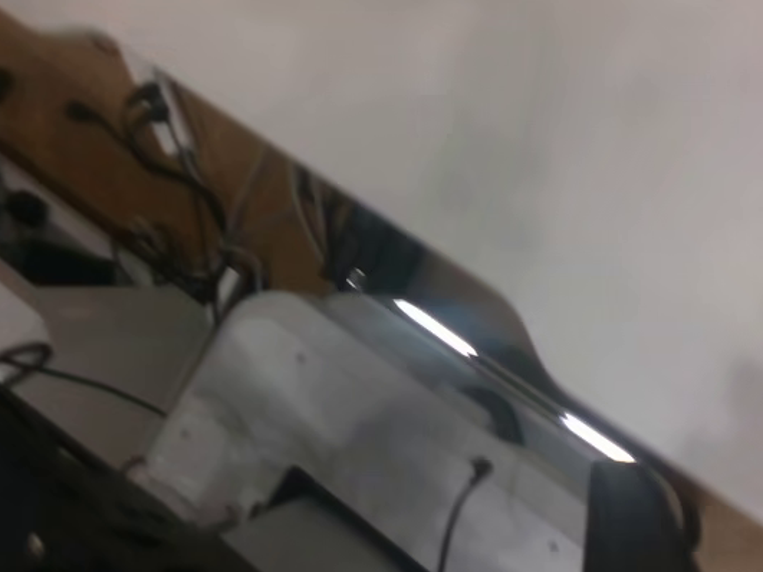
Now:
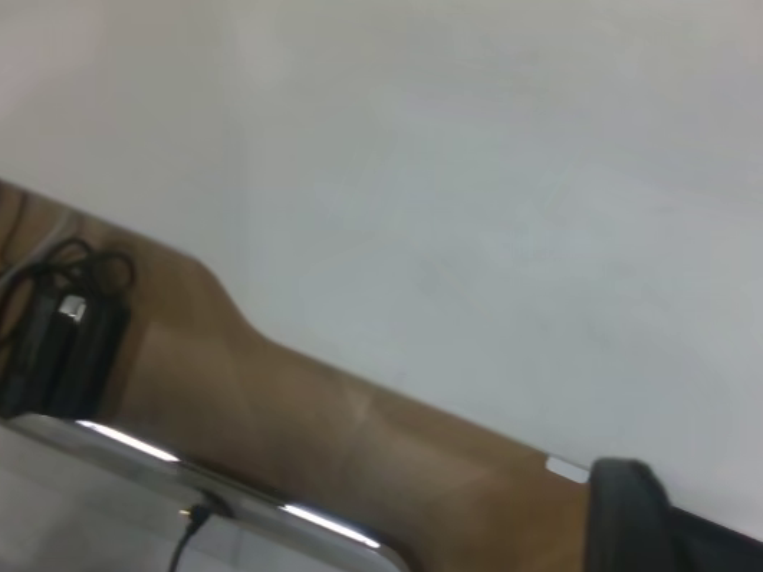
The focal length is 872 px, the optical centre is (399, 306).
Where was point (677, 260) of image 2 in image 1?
out of view
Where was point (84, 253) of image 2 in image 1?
hidden
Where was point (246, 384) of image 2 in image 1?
hidden
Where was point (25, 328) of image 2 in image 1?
hidden
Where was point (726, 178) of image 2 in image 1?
out of view
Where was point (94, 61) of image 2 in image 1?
[433, 84]
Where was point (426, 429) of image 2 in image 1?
hidden
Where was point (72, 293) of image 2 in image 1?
hidden
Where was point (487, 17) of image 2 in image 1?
out of view
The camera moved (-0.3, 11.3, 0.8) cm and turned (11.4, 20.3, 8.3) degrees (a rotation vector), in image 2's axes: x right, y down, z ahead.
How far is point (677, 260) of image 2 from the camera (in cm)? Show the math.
In image 1: out of view, so can't triangulate
Estimated depth ~ 42.4 cm
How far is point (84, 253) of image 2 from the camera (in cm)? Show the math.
In image 1: hidden, so can't triangulate
Estimated depth ~ 151.8 cm
